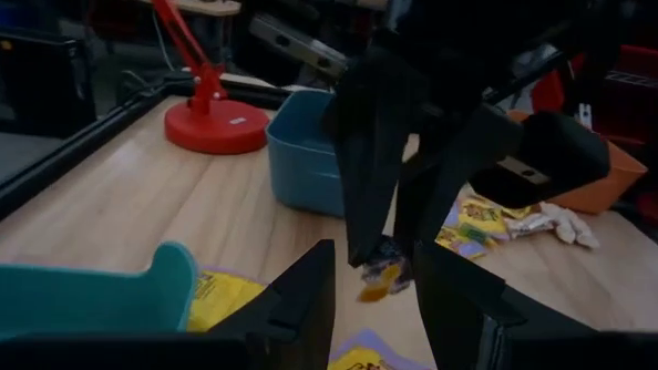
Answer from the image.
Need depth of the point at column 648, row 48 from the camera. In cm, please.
132.1cm.

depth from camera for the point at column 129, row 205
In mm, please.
About 353mm from the camera.

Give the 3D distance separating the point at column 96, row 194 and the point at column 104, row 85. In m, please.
Around 2.902m.

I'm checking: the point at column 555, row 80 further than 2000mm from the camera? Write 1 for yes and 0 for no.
0

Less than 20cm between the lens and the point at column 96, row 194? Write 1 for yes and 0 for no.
0

